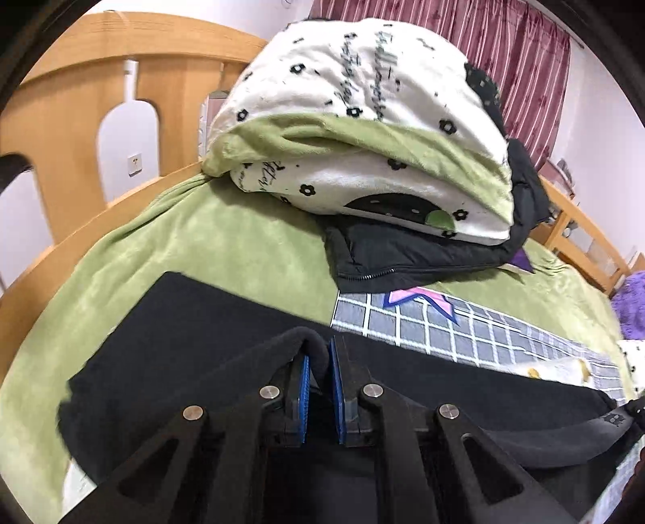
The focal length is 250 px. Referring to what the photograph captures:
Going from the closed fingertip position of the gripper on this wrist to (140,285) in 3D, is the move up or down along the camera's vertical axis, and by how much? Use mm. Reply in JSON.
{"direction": "up", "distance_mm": 27}

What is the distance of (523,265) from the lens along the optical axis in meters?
0.458

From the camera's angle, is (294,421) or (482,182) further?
(482,182)

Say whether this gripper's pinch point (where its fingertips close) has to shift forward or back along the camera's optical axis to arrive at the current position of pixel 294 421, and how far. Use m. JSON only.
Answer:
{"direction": "back", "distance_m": 0.065}

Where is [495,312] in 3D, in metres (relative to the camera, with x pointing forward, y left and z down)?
(0.363, -0.319, 0.058)

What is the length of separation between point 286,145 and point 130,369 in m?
0.360

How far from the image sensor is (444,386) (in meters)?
0.228

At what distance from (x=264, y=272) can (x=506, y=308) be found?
446mm

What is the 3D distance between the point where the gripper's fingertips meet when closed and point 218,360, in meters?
0.130

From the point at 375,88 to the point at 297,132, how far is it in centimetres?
14.1

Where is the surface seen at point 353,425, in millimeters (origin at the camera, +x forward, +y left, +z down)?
(63, -10, 42)

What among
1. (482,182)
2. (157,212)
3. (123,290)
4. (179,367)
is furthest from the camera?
(157,212)

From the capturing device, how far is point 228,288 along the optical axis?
0.299m

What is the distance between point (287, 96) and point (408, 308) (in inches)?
14.71

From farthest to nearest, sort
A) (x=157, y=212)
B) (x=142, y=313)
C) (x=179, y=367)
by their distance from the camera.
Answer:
(x=157, y=212) > (x=142, y=313) > (x=179, y=367)

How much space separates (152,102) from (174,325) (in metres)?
0.392

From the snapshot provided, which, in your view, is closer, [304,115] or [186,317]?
[186,317]

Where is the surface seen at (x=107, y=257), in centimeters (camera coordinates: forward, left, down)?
(27.2, 31.8, -3.3)

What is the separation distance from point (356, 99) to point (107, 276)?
1.460 feet

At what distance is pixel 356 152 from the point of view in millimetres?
321

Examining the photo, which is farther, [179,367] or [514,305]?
[514,305]

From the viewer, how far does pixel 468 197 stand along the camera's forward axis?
12.63 inches

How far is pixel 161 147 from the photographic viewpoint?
0.362 metres

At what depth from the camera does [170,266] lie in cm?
30.4

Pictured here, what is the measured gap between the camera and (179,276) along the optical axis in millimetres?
274

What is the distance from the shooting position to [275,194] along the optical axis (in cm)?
46.0

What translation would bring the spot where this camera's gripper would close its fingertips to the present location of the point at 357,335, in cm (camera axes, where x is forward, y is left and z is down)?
(13.3, -4.3, 2.5)
